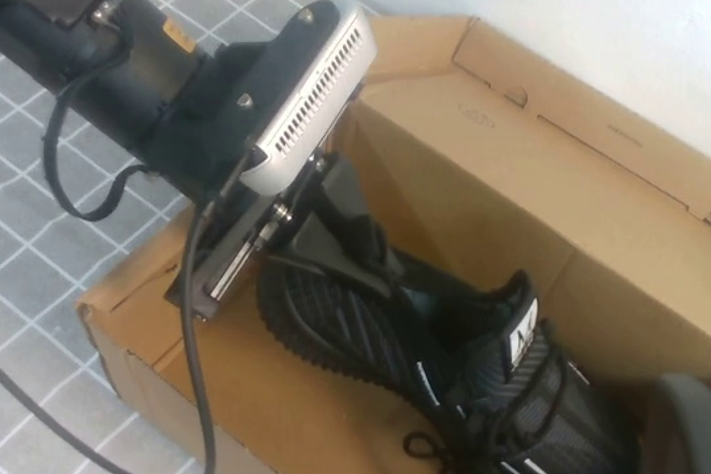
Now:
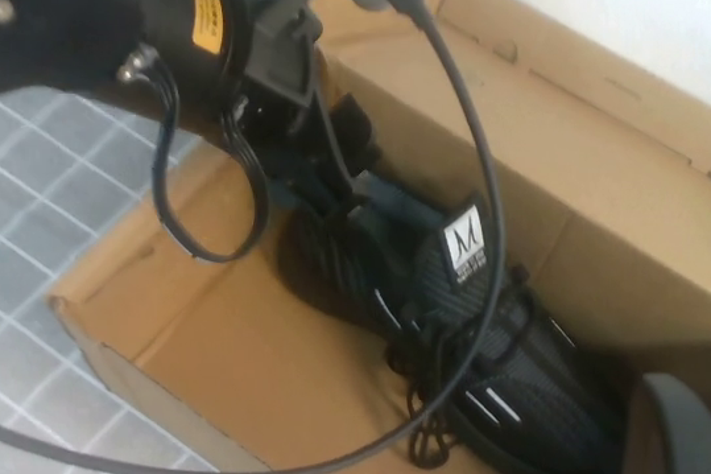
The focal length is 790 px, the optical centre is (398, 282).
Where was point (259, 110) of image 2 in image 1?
moved
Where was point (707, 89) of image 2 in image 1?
[706, 141]
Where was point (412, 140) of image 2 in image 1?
[425, 173]
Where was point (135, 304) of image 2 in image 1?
[155, 312]
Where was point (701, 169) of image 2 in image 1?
[697, 215]
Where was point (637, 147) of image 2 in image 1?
[638, 192]
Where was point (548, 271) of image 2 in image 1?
[548, 303]
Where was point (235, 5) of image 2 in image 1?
moved
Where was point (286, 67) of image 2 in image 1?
moved
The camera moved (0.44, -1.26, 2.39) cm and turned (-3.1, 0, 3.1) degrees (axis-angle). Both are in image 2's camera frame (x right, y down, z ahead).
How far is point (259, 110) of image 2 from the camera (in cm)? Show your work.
Match in image 1: it moved, so can't triangulate
Depth by eye ≈ 35.1 cm
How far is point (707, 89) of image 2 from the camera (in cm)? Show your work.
Match in image 1: (706, 141)
Lens distortion: small
Corrected for the turn = (706, 141) rotated by (3.1, 0, -3.1) degrees = (700, 80)
Shift in y = 80 - 89 = -9 px, too small to triangulate
Depth by eye ≈ 57.8 cm
